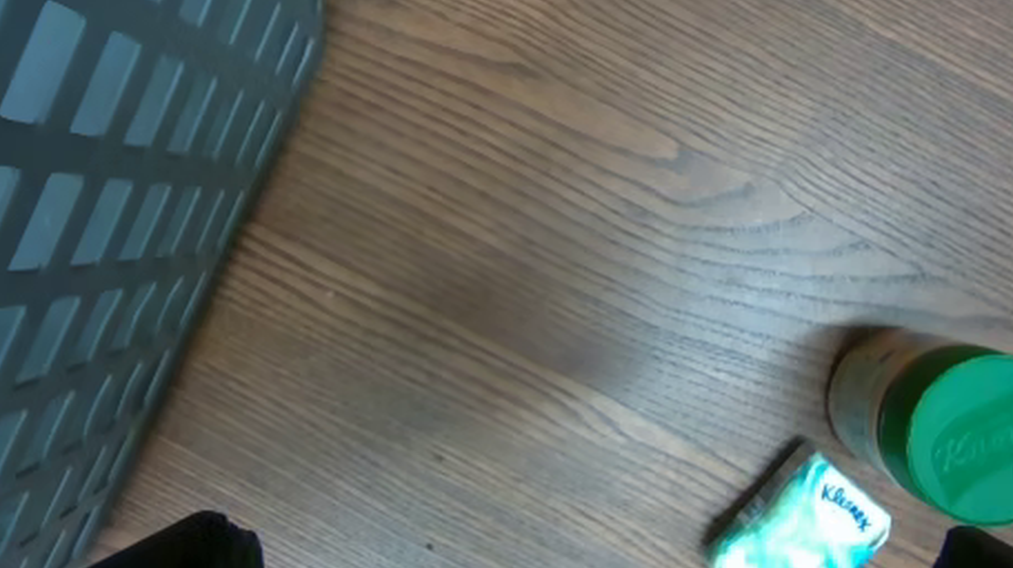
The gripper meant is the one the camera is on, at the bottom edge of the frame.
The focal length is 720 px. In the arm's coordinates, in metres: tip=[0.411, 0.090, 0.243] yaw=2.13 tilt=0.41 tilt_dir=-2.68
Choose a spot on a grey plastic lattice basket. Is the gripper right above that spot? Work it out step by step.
Grey plastic lattice basket: pixel (98, 27)
Going straight down, the gripper lands at: (564, 348)
Gap right in the image ~ -0.108 m
Gap up in the image ~ 0.092 m
Image right, in the arm's axes = (cos(yaw), sin(yaw)) = (cos(2.13), sin(2.13)) = (-0.531, 0.848)
Image up, in the arm's axes = (-sin(yaw), cos(yaw)) = (-0.848, -0.531)
Move = gap right * image right + gap up * image up = -0.108 * (-0.531, 0.848) + 0.092 * (-0.848, -0.531) = (-0.021, -0.140) m
New position = tip + move = (0.411, 0.090) + (-0.021, -0.140) = (0.390, -0.050) m
Distance to move = sqrt((-0.021)**2 + (-0.140)**2) = 0.142 m
Lined up (within 0.02 m)? 0.142 >= 0.02, so no
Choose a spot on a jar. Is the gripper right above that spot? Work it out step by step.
Jar: pixel (951, 413)
Going straight down, the gripper lands at: (564, 348)
Gap right in the image ~ 0.141 m
Gap up in the image ~ -0.015 m
Image right, in the arm's axes = (cos(yaw), sin(yaw)) = (cos(2.13), sin(2.13)) = (-0.531, 0.848)
Image up, in the arm's axes = (-sin(yaw), cos(yaw)) = (-0.848, -0.531)
Move = gap right * image right + gap up * image up = 0.141 * (-0.531, 0.848) + (-0.015) * (-0.848, -0.531) = (-0.062, 0.128) m
New position = tip + move = (0.411, 0.090) + (-0.062, 0.128) = (0.349, 0.218) m
Distance to move = sqrt((-0.062)**2 + 0.128**2) = 0.142 m
Lined up (within 0.02 m)? 0.142 >= 0.02, so no
